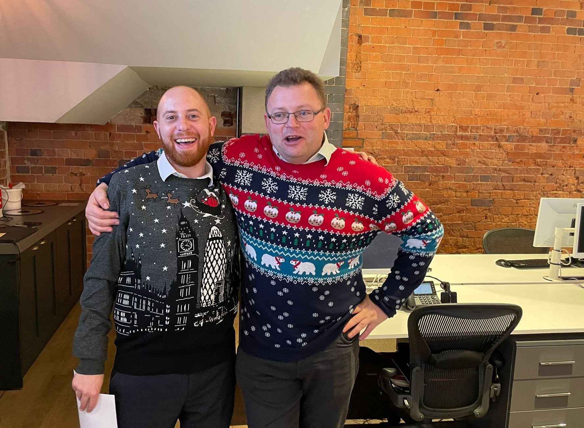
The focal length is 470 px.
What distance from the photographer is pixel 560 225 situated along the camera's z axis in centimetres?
293

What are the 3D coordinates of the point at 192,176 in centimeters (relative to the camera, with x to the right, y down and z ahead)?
(-32, -12, 150)

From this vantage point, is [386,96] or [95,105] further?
[386,96]

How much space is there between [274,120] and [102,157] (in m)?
3.18

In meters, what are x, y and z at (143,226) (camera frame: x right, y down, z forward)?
(-0.44, 0.04, 1.40)

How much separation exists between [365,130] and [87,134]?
8.18 ft

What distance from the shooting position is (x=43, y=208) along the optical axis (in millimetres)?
3740

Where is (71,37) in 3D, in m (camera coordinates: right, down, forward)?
(-1.32, -1.05, 2.84)

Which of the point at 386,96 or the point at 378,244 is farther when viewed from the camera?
the point at 386,96

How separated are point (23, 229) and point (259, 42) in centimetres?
189

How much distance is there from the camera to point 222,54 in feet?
9.79

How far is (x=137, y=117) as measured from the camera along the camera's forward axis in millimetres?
4184

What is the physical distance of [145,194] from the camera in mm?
1422

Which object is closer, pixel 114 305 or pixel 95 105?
pixel 114 305

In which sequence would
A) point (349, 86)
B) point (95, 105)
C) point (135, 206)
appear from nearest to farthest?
point (135, 206)
point (95, 105)
point (349, 86)

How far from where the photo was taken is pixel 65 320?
3717mm

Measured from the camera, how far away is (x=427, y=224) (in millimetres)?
1555

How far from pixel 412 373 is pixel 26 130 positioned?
3691 mm

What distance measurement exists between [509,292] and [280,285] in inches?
68.2

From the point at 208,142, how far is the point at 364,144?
312 centimetres

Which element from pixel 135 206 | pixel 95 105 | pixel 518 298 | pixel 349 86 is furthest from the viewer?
pixel 349 86

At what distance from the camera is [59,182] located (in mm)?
4168

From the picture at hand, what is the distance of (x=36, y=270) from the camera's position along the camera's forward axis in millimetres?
2943
